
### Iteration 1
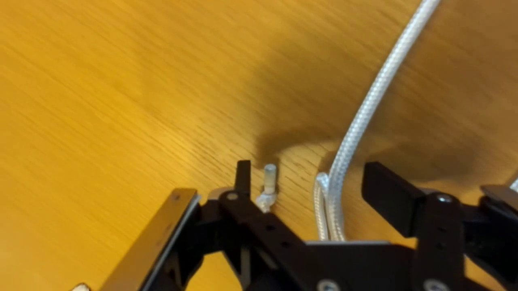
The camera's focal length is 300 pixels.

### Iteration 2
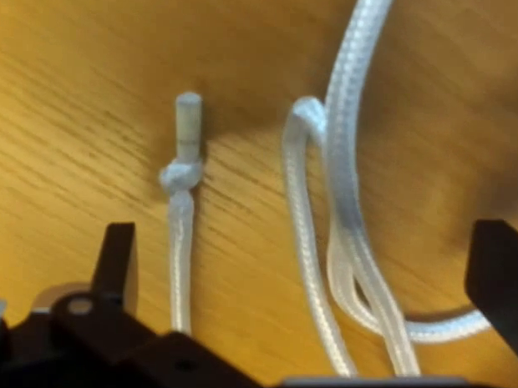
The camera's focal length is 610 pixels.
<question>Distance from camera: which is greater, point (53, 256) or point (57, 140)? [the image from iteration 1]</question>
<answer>point (53, 256)</answer>
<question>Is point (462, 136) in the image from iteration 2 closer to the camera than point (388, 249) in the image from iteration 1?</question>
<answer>no</answer>
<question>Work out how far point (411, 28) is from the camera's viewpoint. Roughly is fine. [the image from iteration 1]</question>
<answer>13 cm</answer>
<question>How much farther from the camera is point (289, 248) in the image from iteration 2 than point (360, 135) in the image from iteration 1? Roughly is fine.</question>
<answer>3 cm</answer>
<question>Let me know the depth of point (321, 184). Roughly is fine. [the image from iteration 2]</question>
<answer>17 cm</answer>
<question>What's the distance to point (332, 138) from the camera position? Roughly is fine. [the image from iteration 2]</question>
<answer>16 cm</answer>
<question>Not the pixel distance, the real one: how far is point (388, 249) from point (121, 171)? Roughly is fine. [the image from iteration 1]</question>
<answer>18 cm</answer>
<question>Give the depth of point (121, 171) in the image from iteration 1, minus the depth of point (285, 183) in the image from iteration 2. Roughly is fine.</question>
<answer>4 cm</answer>
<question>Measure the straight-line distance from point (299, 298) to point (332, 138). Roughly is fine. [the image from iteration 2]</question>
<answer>5 cm</answer>
